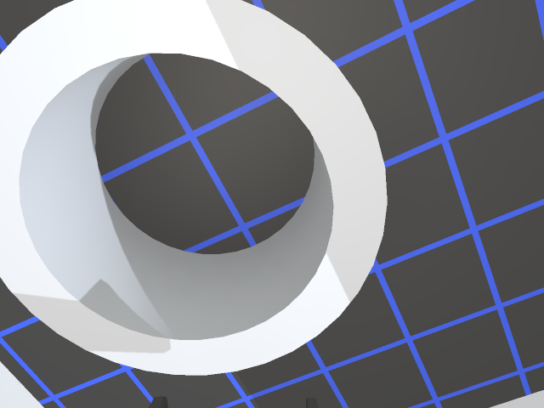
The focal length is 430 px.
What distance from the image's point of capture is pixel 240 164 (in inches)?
5.88

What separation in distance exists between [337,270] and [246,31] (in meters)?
0.06

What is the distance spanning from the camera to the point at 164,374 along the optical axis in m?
0.19

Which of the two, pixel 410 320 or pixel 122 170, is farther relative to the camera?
pixel 410 320

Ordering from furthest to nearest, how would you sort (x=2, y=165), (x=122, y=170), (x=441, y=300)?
(x=441, y=300) → (x=122, y=170) → (x=2, y=165)

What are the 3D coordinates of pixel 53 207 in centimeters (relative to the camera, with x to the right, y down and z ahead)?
(-6.1, 0.1, 11.8)

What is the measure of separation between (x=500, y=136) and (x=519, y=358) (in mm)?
102

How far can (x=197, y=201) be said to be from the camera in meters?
0.15

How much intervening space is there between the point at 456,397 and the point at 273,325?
125mm

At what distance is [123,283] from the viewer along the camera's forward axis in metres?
0.13

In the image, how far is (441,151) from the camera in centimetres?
14.8

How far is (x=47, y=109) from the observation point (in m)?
0.10

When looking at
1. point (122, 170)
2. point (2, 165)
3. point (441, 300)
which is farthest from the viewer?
point (441, 300)

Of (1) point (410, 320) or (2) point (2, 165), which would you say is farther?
(1) point (410, 320)

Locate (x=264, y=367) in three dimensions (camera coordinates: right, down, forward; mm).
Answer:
(-3, 71, 186)

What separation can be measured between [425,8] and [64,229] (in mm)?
126

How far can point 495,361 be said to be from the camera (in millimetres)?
185

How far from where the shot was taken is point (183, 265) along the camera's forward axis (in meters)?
0.15

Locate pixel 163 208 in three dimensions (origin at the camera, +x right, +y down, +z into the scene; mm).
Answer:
(-40, 2, 156)

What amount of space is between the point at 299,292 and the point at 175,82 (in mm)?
78

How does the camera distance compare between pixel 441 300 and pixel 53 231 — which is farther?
pixel 441 300

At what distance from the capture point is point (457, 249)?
0.535 ft

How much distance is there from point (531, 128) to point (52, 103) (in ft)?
0.48
